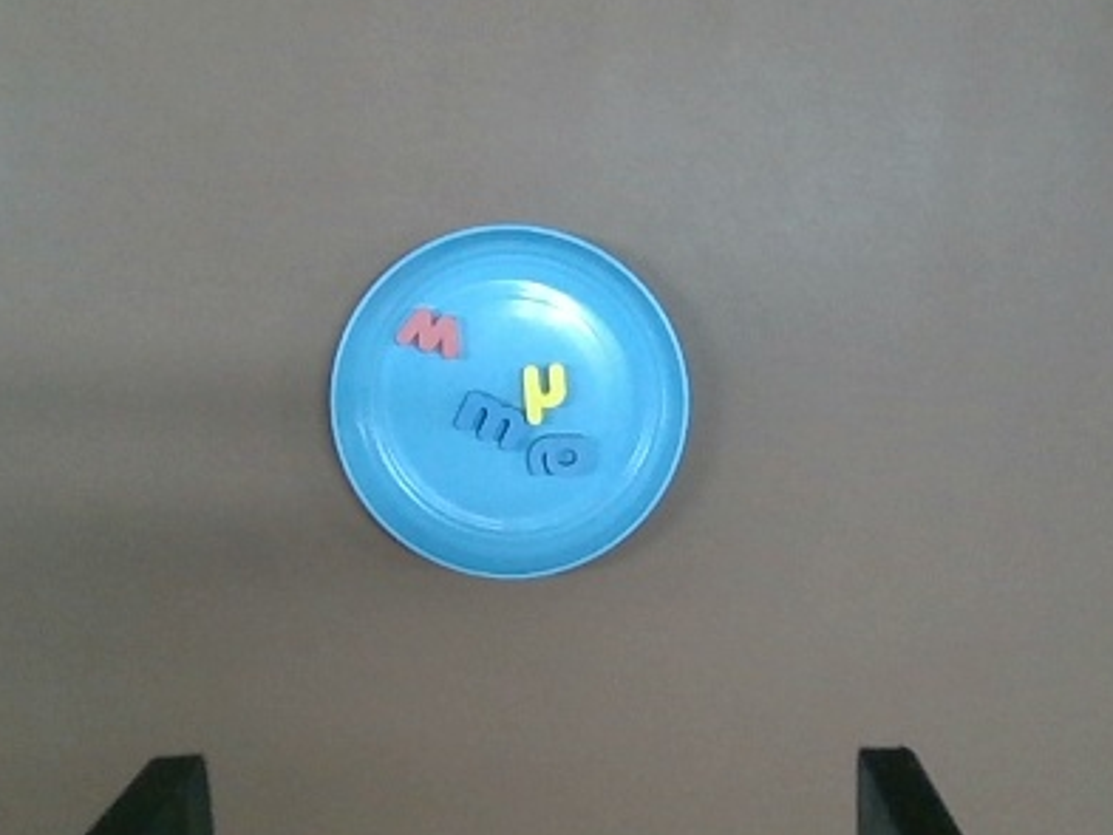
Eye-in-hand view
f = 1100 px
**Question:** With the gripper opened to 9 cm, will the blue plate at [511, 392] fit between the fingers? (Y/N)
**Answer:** N

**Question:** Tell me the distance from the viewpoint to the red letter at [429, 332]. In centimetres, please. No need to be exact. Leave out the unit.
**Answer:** 62

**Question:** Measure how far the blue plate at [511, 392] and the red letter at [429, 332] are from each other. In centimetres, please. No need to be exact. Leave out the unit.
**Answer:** 6

